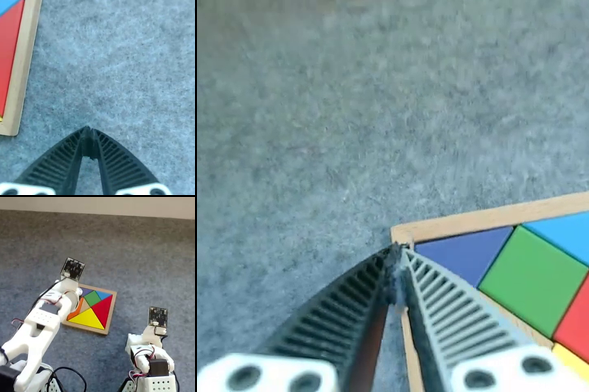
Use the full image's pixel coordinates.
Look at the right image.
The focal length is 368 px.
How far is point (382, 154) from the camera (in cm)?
20.7
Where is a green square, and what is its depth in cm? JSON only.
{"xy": [534, 278], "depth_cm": 16.2}
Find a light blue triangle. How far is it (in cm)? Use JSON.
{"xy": [572, 231], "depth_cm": 16.9}
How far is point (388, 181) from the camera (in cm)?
20.0
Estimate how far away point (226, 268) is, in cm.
19.2
